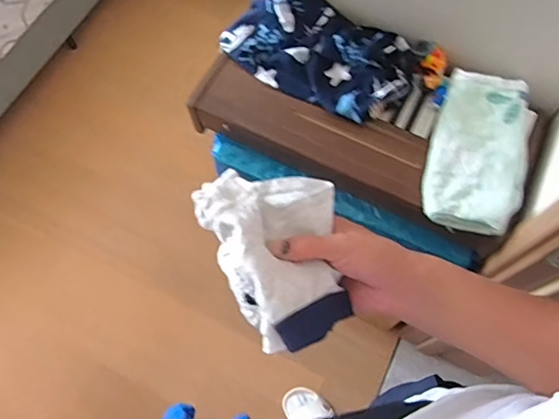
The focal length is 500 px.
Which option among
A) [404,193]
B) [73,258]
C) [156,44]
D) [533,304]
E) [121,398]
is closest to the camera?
[533,304]

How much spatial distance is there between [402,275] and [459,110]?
448 millimetres

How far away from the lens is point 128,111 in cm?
174.9

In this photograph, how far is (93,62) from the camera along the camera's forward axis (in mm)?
1803

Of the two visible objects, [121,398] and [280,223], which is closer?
[280,223]

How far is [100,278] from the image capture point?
1582 millimetres

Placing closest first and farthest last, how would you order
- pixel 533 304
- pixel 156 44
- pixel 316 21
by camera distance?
pixel 533 304, pixel 316 21, pixel 156 44

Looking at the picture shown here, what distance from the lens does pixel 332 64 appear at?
0.840 meters

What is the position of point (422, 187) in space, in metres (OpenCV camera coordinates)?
(0.222, -0.035, 0.761)

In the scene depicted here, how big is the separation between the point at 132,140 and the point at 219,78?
3.156ft

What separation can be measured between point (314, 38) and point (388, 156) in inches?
9.44

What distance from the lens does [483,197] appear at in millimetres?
725

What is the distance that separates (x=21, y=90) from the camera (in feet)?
5.595

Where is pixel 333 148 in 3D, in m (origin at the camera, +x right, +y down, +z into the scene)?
(0.087, -0.098, 0.792)

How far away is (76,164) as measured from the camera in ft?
5.668

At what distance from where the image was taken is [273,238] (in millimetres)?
462

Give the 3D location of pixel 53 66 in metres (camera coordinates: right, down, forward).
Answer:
(-0.809, -0.514, 1.822)

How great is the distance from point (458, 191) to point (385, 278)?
0.342 metres

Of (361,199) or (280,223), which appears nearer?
(280,223)

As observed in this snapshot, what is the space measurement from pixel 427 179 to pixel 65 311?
123.1 cm

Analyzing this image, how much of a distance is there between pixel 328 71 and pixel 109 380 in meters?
1.110

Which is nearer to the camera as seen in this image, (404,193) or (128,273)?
(404,193)

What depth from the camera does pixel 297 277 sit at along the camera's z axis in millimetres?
436
